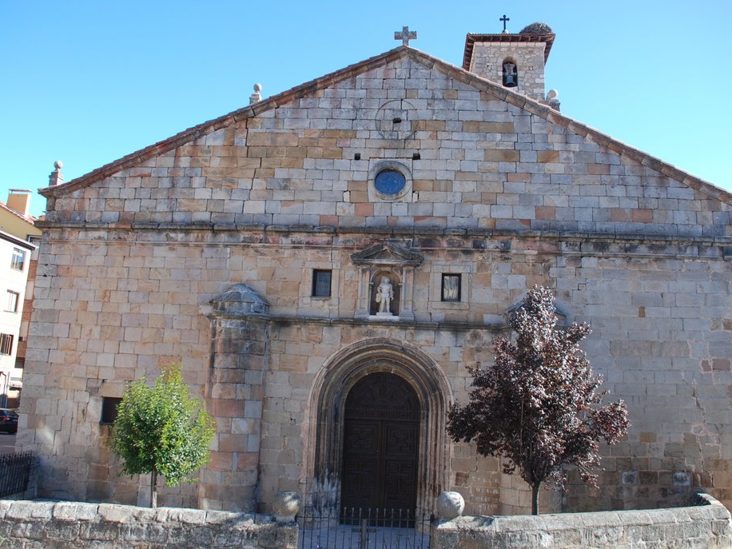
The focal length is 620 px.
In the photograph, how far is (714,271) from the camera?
12.5 m

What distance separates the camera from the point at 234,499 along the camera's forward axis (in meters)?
11.6

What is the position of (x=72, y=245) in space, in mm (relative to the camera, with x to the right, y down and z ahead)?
(-6369, -624, 13461)

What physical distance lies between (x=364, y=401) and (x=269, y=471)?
2.31 metres

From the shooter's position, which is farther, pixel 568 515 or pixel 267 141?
pixel 267 141

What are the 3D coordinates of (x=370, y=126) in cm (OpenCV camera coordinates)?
(10, -323, 1355)

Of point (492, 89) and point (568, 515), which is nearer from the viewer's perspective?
point (568, 515)

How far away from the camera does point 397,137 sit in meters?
13.5

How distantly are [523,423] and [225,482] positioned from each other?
5720mm

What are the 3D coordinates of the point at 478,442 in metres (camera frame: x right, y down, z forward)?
(1.89, 2.82, 10.42)

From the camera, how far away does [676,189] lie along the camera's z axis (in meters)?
12.9

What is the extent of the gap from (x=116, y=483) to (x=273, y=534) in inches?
222

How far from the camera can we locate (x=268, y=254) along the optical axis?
13.0 m

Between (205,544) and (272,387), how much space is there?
4388 millimetres

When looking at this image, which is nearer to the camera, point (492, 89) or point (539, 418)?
point (539, 418)

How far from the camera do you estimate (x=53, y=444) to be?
12696 mm

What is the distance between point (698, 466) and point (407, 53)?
34.0 feet

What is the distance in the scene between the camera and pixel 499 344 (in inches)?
401

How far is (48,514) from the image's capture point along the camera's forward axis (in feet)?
28.1

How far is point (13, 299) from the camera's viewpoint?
115ft

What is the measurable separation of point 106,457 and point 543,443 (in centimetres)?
859
